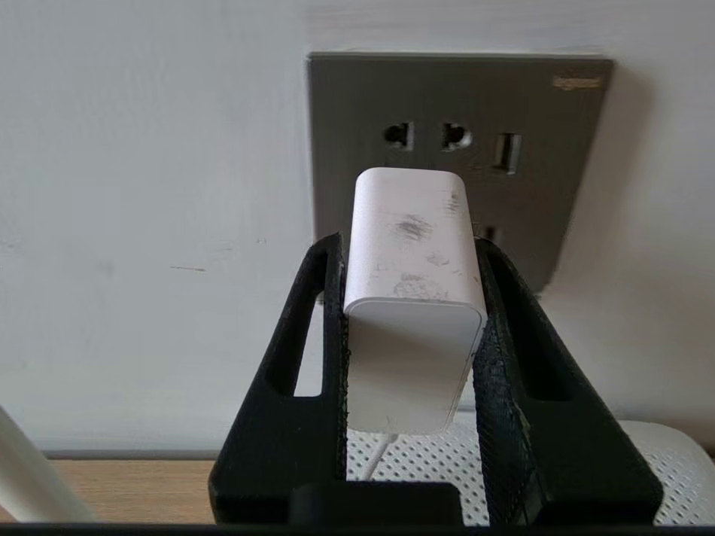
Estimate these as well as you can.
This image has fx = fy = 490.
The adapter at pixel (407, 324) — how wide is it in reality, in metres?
Around 0.027m, I'd say.
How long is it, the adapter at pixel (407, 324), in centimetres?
Somewhere around 6.7cm.
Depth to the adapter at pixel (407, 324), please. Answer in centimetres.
Close to 9.7cm.
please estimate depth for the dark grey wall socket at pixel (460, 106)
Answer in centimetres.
Depth: 13.9cm.
